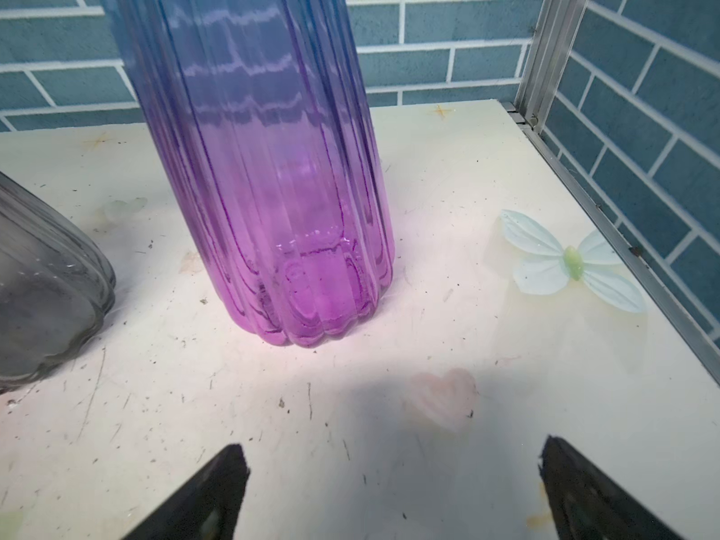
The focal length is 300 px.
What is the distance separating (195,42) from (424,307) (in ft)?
0.53

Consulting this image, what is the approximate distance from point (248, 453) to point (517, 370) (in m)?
0.15

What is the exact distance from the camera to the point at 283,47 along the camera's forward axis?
114mm

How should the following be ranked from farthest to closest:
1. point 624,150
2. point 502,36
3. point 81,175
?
point 502,36
point 81,175
point 624,150

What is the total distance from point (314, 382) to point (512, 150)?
0.29m

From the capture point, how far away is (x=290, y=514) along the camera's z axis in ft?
0.45

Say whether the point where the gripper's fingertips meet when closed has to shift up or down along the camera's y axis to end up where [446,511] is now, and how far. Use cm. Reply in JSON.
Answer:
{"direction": "down", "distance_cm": 4.8}

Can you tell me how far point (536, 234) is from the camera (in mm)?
232

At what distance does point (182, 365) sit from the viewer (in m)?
0.19

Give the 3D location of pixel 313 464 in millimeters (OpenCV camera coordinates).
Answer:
(-22, 89, 148)

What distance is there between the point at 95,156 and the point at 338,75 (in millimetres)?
342

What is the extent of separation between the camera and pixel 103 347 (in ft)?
0.66

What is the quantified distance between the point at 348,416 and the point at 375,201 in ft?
0.35

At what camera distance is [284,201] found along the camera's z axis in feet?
0.45

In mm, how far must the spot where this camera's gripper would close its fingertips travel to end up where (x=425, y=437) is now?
69

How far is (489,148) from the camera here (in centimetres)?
31.5

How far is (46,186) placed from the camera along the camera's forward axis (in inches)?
12.38

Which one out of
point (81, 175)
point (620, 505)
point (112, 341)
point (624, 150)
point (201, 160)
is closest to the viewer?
point (620, 505)

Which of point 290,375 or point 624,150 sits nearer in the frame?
point 290,375

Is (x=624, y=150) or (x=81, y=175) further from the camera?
(x=81, y=175)

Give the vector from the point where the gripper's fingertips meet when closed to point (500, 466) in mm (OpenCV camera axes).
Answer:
(60, 36, 47)

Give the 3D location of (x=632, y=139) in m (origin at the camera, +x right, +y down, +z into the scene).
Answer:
(0.264, -0.118, 0.273)

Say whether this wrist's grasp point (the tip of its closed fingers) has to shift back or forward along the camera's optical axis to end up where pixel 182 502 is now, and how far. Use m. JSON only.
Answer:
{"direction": "back", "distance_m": 0.021}

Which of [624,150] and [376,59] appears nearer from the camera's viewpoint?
[624,150]

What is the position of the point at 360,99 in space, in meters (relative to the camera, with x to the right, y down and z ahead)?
(0.001, -0.067, 0.132)

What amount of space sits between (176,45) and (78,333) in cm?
16.7

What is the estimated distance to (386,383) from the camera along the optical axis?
0.17 m
